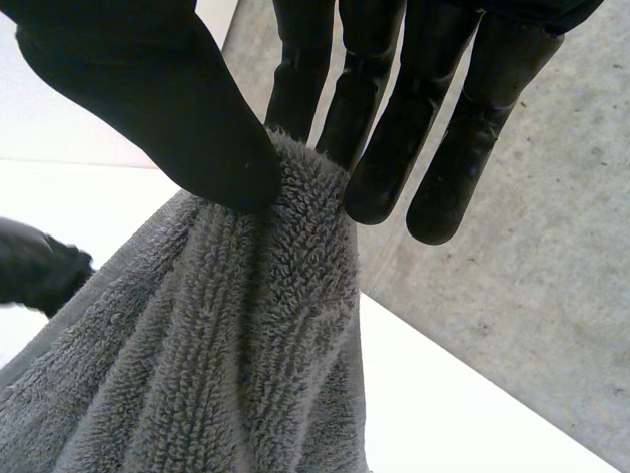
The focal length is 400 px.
Relative to the camera, is the spot at (608, 422) farther off than the spot at (213, 22)?
No.
At what distance from the camera does the spot at (118, 166) appear (m)?
0.839
depth check: the spot at (571, 251) beyond the spot at (371, 275)?
No.
If I'm looking through this camera, how far away is the spot at (239, 43) (m)?
0.897
Say the depth of the spot at (539, 381). Report lengths in m.
0.653
how far the spot at (571, 251) from the spot at (608, 422)
Report lengths in m.
0.271
